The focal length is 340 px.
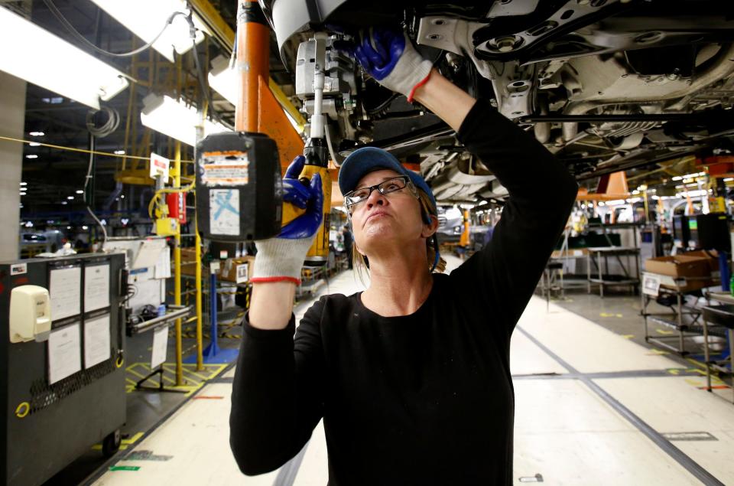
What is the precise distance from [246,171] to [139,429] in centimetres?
316

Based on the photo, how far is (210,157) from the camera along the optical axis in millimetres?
657

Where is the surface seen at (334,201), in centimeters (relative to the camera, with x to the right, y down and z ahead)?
(-23, -30, 245)

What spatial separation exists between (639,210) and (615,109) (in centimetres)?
1224

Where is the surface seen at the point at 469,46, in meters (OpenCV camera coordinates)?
(0.34, -0.66, 1.14)

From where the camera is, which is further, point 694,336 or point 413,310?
point 694,336

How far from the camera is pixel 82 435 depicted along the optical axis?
2.21m

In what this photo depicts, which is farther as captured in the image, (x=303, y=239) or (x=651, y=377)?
(x=651, y=377)

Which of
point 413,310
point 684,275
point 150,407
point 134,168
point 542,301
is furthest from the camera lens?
point 542,301

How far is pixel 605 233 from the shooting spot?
820 cm

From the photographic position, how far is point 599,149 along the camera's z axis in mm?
3184

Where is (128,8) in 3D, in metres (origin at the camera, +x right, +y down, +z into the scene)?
(-1.23, -1.21, 1.75)

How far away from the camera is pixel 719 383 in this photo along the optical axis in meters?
3.32

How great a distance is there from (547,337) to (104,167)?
1607 cm

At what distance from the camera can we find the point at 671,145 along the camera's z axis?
8.83ft

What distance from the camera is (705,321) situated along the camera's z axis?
311 cm

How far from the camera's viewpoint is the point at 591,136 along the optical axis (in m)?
2.66

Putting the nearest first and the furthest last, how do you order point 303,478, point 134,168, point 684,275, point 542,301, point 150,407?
point 303,478 < point 150,407 < point 684,275 < point 134,168 < point 542,301

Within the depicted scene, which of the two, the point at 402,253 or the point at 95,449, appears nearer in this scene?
the point at 402,253

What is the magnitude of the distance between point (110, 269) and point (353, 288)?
19.9 ft

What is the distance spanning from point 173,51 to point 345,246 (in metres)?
9.31

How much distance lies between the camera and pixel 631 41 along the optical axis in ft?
3.89

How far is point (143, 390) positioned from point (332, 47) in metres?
3.79
